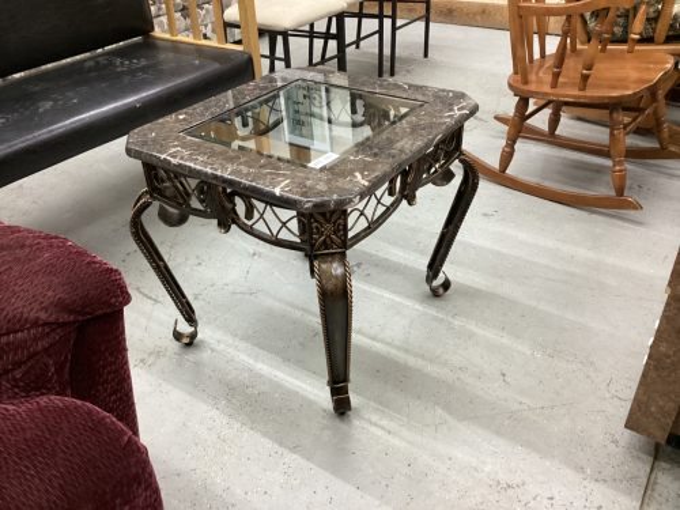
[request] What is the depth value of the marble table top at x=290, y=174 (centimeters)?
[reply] 159.0 cm
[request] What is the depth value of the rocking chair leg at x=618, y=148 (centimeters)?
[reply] 246.7 cm
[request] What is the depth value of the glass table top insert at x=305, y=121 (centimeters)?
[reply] 183.4 cm
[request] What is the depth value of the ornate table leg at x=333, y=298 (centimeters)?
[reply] 161.5 cm
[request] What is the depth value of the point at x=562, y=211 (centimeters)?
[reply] 259.4 cm
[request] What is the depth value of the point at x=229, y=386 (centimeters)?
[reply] 193.5 cm
